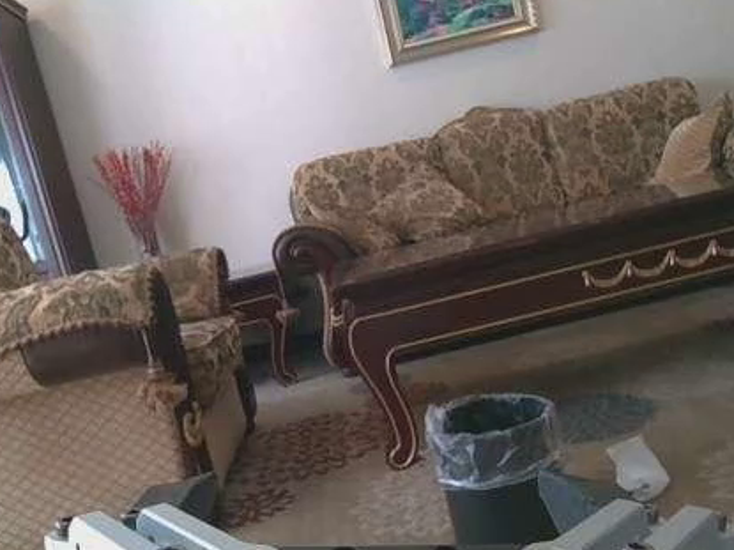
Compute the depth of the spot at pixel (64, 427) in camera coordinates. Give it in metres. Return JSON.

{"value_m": 1.480}

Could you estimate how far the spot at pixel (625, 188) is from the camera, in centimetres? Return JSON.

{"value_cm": 334.0}

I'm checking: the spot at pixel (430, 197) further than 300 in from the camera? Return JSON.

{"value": false}

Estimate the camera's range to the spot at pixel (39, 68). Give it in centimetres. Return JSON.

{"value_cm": 356.8}

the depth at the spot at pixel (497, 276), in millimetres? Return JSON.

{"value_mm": 1722}

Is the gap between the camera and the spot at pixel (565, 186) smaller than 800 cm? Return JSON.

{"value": true}

